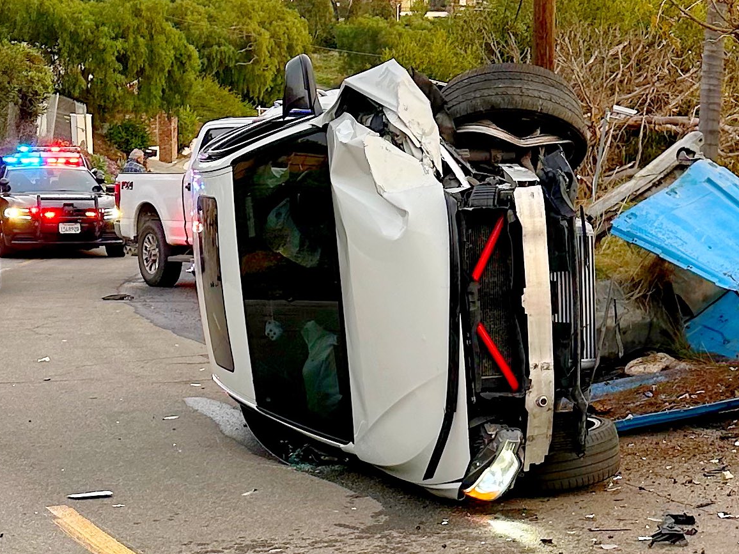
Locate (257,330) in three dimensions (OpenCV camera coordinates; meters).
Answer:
(-0.64, 0.30, 7.52)

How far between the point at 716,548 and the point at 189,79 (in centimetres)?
6000

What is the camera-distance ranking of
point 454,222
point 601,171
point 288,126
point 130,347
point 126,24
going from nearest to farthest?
point 454,222 < point 288,126 < point 130,347 < point 601,171 < point 126,24

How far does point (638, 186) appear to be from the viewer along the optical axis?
11.1 meters

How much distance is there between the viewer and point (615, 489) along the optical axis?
23.3ft

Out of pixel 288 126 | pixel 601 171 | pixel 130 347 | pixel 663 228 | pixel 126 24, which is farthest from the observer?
pixel 126 24

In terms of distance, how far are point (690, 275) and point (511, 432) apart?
198 inches

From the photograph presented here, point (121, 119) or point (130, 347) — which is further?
point (121, 119)

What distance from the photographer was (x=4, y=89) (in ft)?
174

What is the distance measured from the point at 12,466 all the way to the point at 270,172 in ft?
7.94

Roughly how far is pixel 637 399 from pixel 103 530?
4493mm

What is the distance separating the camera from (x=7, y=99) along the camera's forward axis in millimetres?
53409

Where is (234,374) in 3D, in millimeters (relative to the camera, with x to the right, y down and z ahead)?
(-818, 588, 7968)

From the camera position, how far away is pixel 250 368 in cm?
770

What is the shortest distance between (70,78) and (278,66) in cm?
1501

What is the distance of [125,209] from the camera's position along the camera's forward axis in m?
19.6

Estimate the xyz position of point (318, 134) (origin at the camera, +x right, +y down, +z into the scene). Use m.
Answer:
(-0.27, -0.76, 6.98)

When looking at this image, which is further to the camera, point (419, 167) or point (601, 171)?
point (601, 171)

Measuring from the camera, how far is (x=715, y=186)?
10.9 meters

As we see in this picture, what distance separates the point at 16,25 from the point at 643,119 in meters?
48.3

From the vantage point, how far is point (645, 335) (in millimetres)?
10938

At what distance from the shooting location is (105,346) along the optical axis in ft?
42.3

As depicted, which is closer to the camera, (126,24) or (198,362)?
(198,362)
